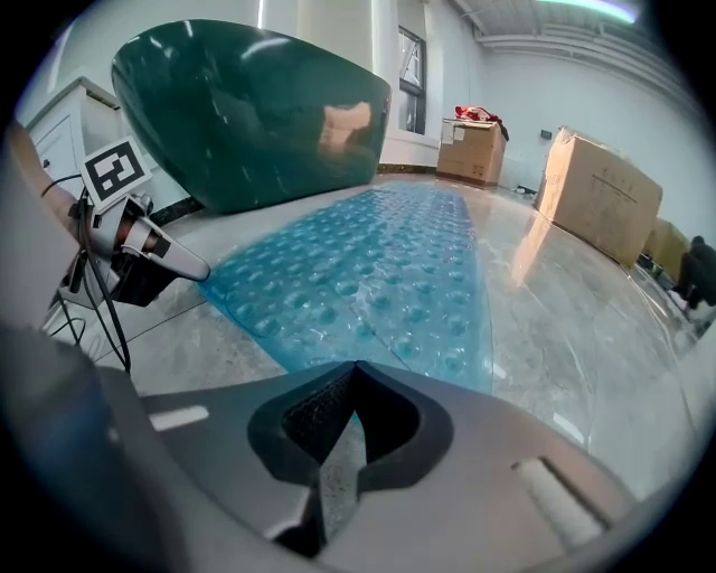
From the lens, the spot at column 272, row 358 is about 0.138 m away.
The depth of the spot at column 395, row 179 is 1.045 m.
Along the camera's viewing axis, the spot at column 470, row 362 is 0.124 m out.
